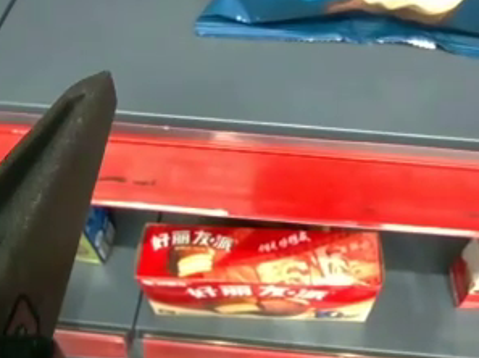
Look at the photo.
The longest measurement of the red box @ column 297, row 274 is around 24.1 centimeters.
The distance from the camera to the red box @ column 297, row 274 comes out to 52.4 centimeters.
